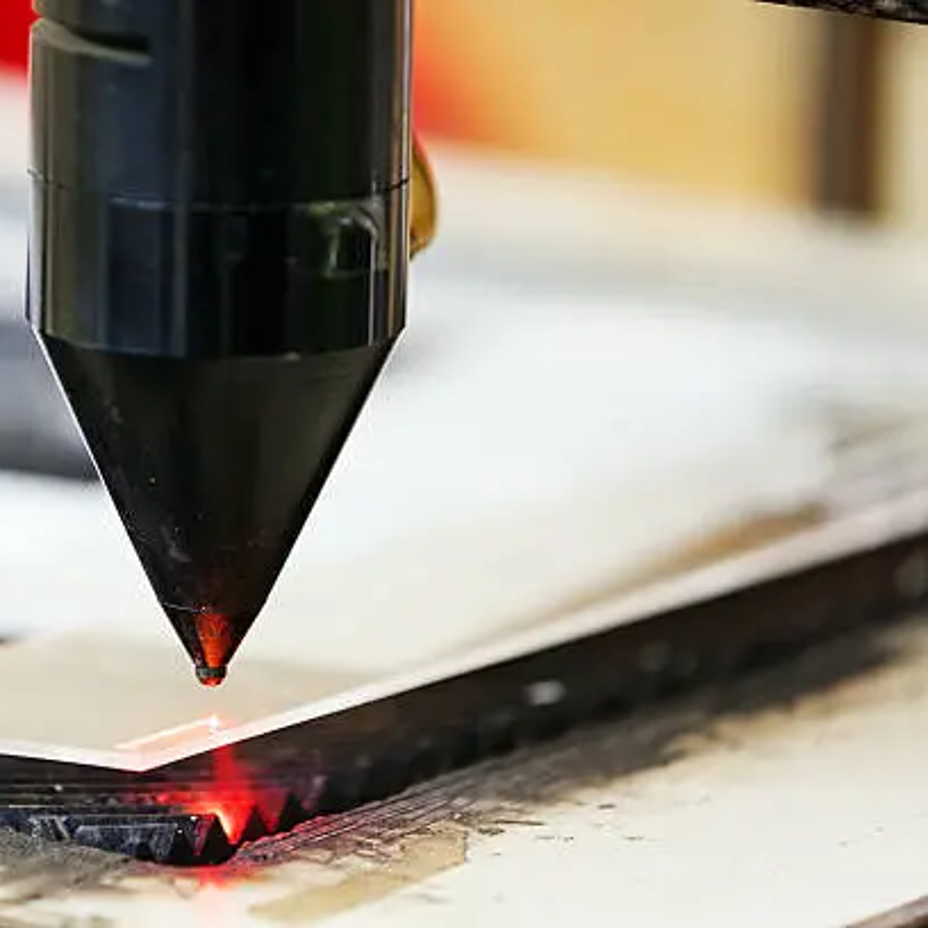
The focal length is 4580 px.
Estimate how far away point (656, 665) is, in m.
0.507
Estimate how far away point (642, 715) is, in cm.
49.9
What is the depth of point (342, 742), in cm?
46.7
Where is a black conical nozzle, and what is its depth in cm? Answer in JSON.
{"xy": [212, 469], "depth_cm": 41.5}
